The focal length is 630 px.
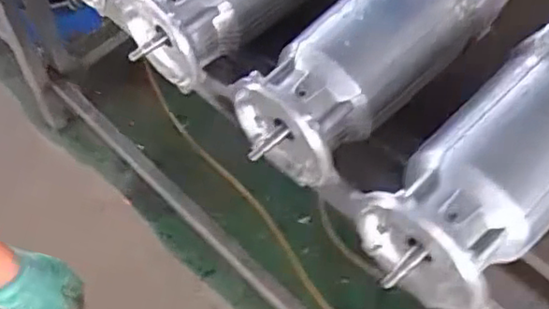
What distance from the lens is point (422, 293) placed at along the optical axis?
58.1 centimetres

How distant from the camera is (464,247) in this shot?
1.649ft

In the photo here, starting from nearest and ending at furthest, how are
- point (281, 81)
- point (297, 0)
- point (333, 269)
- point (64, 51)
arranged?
point (281, 81) < point (297, 0) < point (333, 269) < point (64, 51)

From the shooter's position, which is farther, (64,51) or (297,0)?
(64,51)

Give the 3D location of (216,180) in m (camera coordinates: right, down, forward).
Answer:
(-0.150, 0.064, 1.580)

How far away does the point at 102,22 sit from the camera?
1566mm

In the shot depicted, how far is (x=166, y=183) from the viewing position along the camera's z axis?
4.558 ft

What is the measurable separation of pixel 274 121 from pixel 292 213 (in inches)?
38.61

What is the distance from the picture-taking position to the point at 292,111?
56.6cm

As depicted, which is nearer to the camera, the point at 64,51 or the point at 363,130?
the point at 363,130

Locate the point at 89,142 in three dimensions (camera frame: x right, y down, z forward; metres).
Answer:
(-0.483, -0.030, 1.594)

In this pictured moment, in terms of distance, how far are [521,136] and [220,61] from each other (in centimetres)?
33.9

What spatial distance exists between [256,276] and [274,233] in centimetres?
22.6

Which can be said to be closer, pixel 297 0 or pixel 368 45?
pixel 368 45

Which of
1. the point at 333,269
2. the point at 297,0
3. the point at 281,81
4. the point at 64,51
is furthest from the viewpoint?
the point at 64,51

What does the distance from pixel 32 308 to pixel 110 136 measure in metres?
0.88

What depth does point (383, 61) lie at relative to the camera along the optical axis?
2.122 feet

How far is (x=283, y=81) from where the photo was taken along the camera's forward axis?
0.59m

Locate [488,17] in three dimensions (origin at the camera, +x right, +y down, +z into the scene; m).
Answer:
(0.227, -0.147, 0.695)

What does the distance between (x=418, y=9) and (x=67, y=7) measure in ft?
3.93

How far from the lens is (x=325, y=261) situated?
4.902ft

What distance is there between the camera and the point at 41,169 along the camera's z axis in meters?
1.77

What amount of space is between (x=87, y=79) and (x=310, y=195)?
668 millimetres
